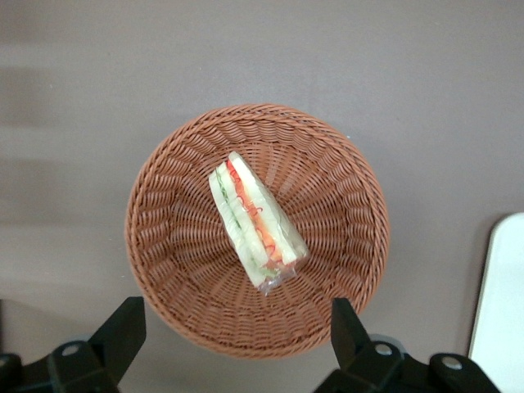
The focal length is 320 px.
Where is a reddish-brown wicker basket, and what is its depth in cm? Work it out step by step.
Position in the image: (180, 246)
Opposite edges: (158, 314), (355, 147)
Span in pixels = √((355 − 158)² + (314 − 147)²) = 258 px
True span ≈ 29.1 cm
Distance from the camera = focal length × true span ÷ span in pixels = 320 × 29.1 ÷ 258 = 36.1 cm
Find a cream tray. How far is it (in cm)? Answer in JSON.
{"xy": [500, 311], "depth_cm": 41.0}
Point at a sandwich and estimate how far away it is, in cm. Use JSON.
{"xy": [255, 221], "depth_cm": 29.7}
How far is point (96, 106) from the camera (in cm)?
38.6
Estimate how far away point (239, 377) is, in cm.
44.1
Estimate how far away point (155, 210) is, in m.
0.37
